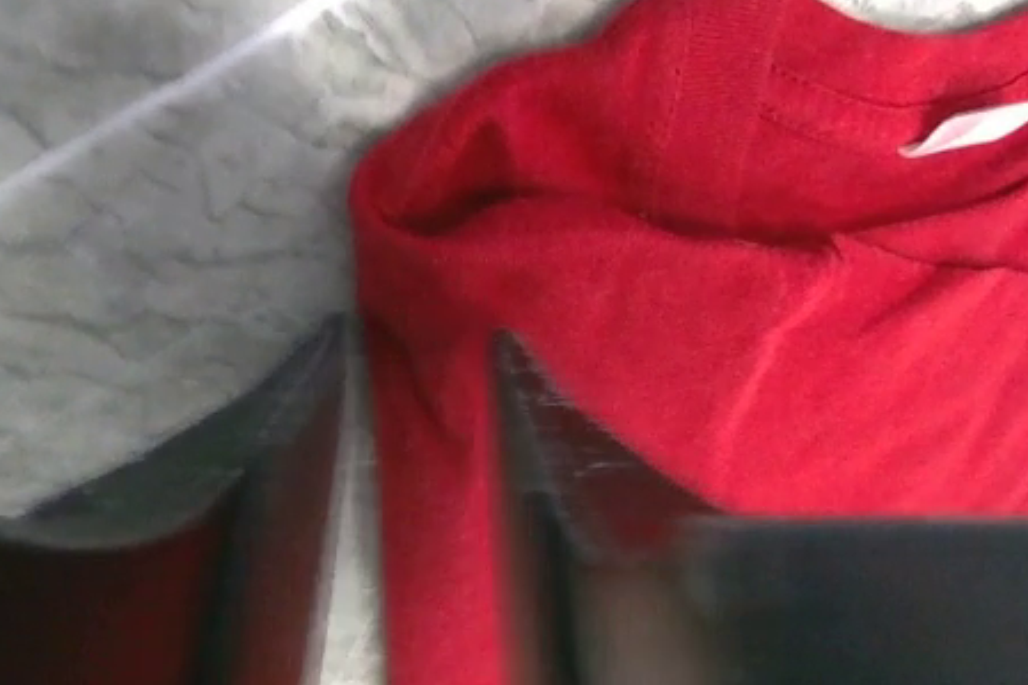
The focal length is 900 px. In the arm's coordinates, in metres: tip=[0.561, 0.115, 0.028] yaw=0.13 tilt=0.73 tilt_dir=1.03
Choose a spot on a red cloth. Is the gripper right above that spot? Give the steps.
Red cloth: at (818, 321)
Going straight down, the gripper lands at: (412, 339)
Gap right in the image ≈ 0.102 m
Gap up in the image ≈ -0.018 m (measured parallel to the ground, though from here the point appears above the landing spot)
Image right, in the arm's axes = (cos(yaw), sin(yaw)) = (cos(0.13), sin(0.13)) = (0.992, 0.130)
Image up, in the arm's axes = (-sin(yaw), cos(yaw)) = (-0.130, 0.992)
Move = gap right × image right + gap up × image up = 0.102 × (0.992, 0.130) + (-0.018) × (-0.130, 0.992) = (0.104, -0.005) m
New position = tip + move = (0.561, 0.115) + (0.104, -0.005) = (0.665, 0.110) m
Length of the move = √(0.104² + (-0.005)²) = 0.104 m
Lined up (within 0.02 m)? 0.104 ≥ 0.02, so no
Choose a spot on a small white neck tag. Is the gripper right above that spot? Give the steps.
Small white neck tag: at (983, 127)
Going straight down, the gripper lands at: (412, 339)
Gap right in the image ≈ 0.145 m
Gap up in the image ≈ 0.023 m
Image right, in the arm's axes = (cos(yaw), sin(yaw)) = (cos(0.13), sin(0.13)) = (0.992, 0.130)
Image up, in the arm's axes = (-sin(yaw), cos(yaw)) = (-0.130, 0.992)
Move = gap right × image right + gap up × image up = 0.145 × (0.992, 0.130) + 0.023 × (-0.130, 0.992) = (0.141, 0.042) m
New position = tip + move = (0.561, 0.115) + (0.141, 0.042) = (0.702, 0.157) m
Length of the move = √(0.141² + 0.042²) = 0.147 m
Lined up (within 0.02 m)? 0.147 ≥ 0.02, so no
